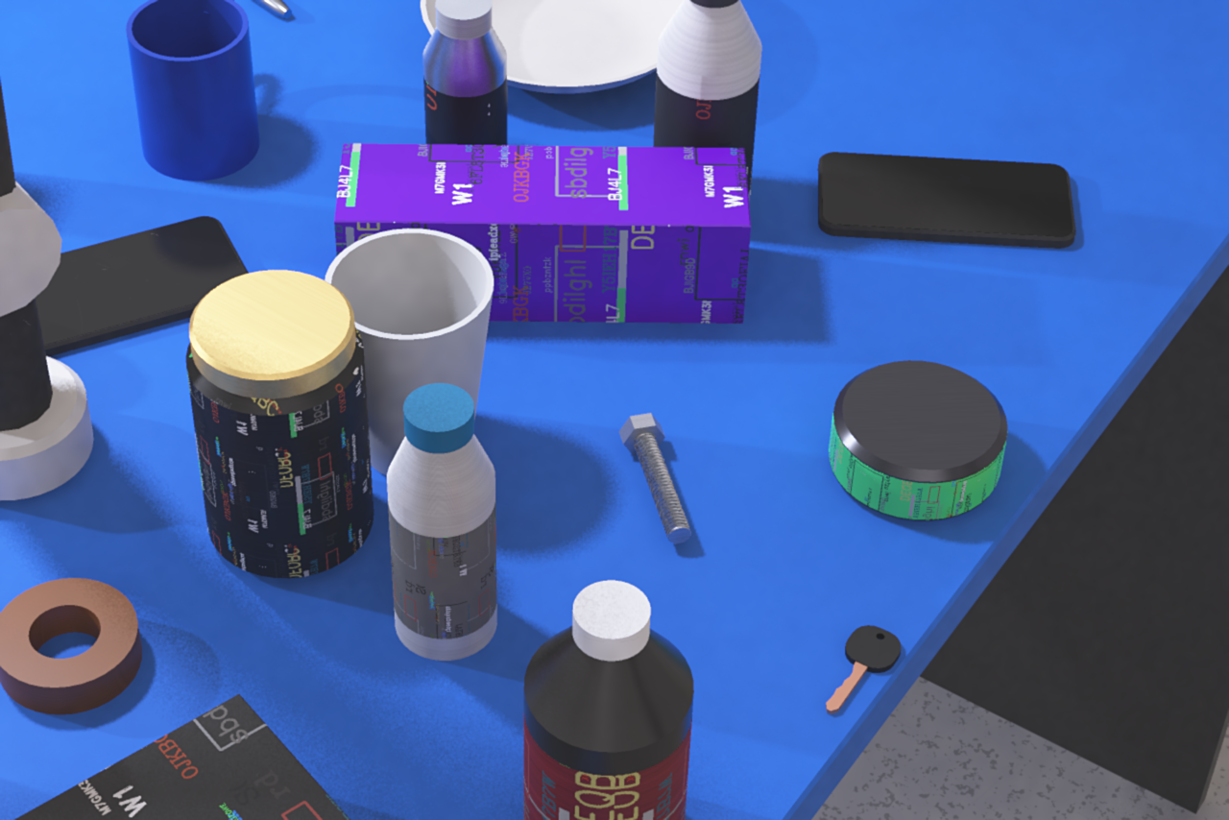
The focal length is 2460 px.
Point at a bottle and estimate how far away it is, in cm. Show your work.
Pixel: (607, 715)
Edge pixels: (524, 700), (692, 700)
Apparent size = 692 - 524 = 168 px
Actual size ≈ 6.6 cm
Distance = focal length · actual size / apparent size = 2460 · 6.6 / 168 = 96.6 cm
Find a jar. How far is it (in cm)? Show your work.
Pixel: (280, 423)
Edge pixels: (267, 271), (294, 577)
Apparent size = √((294 - 267)² + (577 - 271)²) = 307 px
Actual size ≈ 14.5 cm
Distance = focal length · actual size / apparent size = 2460 · 14.5 / 307 = 116.2 cm
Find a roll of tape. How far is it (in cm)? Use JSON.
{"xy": [76, 673], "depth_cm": 108.5}
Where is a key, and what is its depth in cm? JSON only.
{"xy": [865, 660], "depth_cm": 112.2}
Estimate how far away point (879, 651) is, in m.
1.13
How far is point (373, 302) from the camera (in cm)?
119.3
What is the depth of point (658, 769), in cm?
97.3
